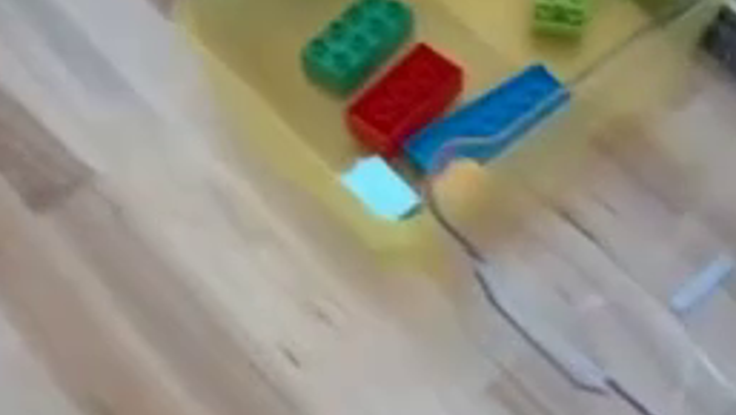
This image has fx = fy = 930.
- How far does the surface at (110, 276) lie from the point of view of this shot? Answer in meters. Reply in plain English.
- 0.501 m from the camera.
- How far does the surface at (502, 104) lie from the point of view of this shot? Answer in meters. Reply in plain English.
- 0.524 m from the camera.
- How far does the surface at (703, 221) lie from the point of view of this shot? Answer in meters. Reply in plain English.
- 0.494 m from the camera.
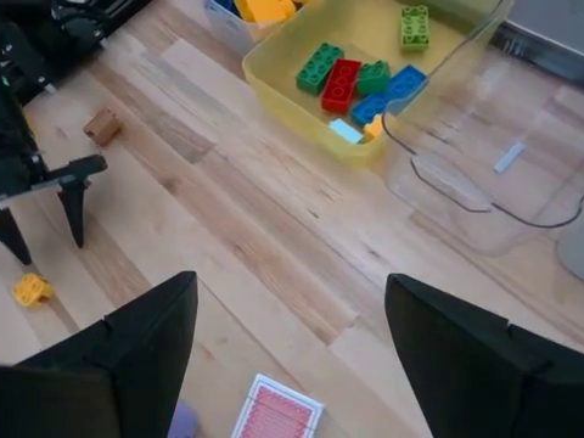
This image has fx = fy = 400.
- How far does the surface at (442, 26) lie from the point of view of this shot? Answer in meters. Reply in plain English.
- 0.519 m from the camera.
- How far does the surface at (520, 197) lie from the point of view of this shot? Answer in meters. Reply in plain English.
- 0.427 m from the camera.
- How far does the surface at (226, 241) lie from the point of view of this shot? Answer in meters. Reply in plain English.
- 0.440 m from the camera.
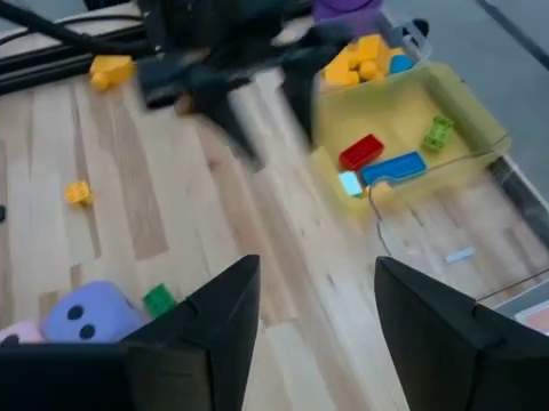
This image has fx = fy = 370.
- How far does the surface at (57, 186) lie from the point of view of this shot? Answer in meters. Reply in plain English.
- 0.575 m from the camera.
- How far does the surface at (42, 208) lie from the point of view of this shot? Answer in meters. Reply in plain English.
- 0.556 m from the camera.
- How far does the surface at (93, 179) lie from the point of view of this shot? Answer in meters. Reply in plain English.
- 0.579 m from the camera.
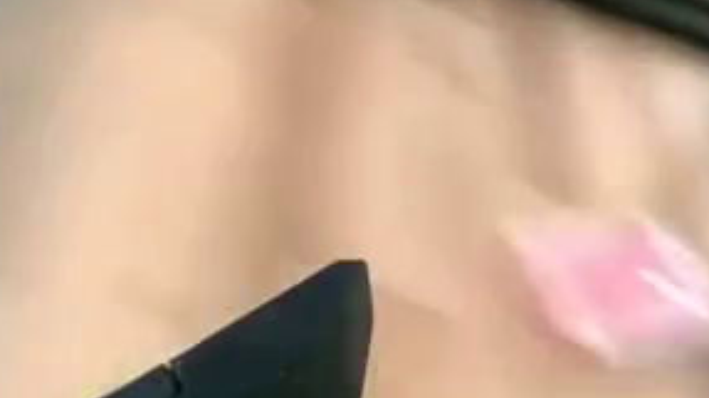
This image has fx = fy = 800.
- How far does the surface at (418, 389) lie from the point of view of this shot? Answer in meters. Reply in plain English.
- 0.307 m from the camera.
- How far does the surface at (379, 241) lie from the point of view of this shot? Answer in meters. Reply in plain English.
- 0.354 m from the camera.
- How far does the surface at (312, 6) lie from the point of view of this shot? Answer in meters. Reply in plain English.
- 0.463 m from the camera.
